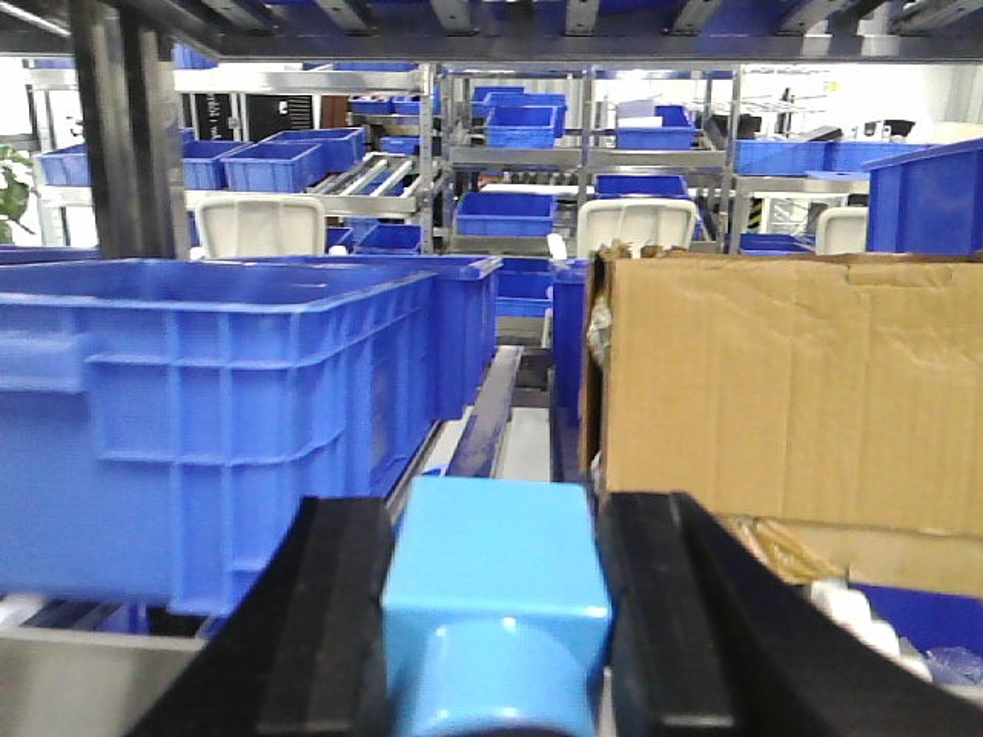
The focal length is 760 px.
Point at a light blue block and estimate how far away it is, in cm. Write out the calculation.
Location: (496, 605)
Edges: (383, 607), (610, 607)
Size in pixels = 610 - 383 = 227 px
Actual size ~ 2.7 cm
Depth = focal length * actual size / size in pixels = 760 * 2.7 / 227 = 9.0 cm
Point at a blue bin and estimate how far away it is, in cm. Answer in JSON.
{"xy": [182, 398], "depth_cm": 35.7}
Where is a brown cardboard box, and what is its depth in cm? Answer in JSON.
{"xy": [790, 390], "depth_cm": 42.9}
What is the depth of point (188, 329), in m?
0.347
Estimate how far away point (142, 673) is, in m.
0.333
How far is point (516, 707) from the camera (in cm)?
8.0
